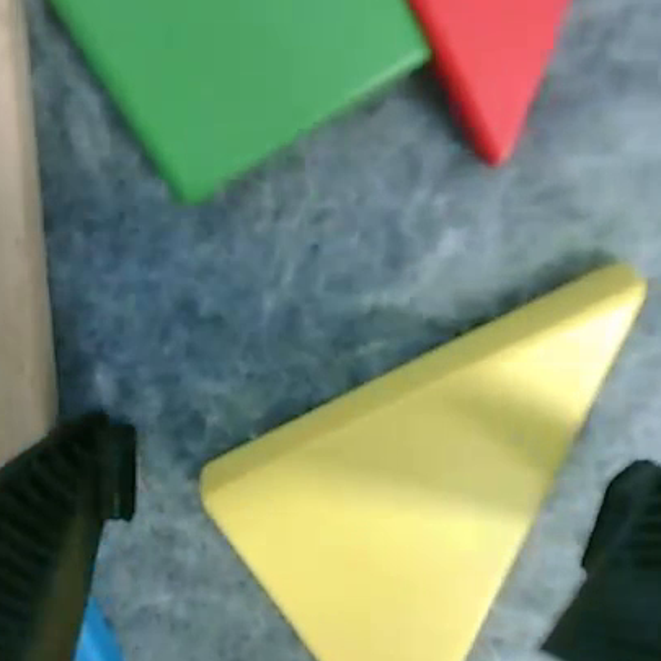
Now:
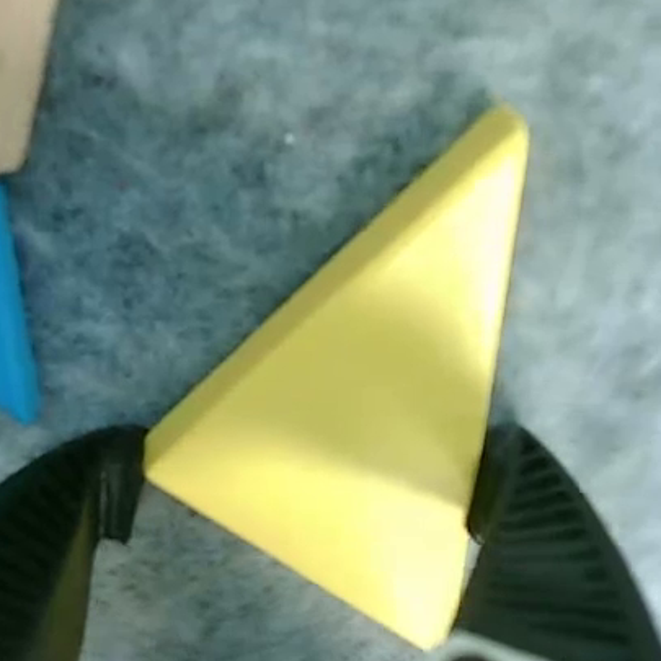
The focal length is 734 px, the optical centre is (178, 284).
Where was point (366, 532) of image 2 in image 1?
out of view
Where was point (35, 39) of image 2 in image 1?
[37, 437]
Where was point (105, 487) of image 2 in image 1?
on the gripper
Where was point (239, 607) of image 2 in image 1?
out of view
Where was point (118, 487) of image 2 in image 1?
on the gripper
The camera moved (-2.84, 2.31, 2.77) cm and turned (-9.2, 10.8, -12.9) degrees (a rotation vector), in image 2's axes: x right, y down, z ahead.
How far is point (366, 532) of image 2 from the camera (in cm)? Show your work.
Match in image 1: out of view, so can't triangulate
Depth ≈ 10.9 cm
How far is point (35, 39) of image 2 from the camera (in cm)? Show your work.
Match in image 1: (37, 437)
Lens distortion: small
With the camera's turn undone = (37, 437) rotated by (9.2, -10.8, 12.9) degrees = (-128, 271)
Parallax in y = 271 − 39 = 232 px
Pixels from centre = 271 − 284 = -13 px
Depth = (focal length × move down − pixels from centre × move ahead) / parallax = (734 × 2.31 − (-13) × 2.77) / 232 = (1695.54 − (-36.01)) / 232 = 1731.55 / 232 = 7.5 cm
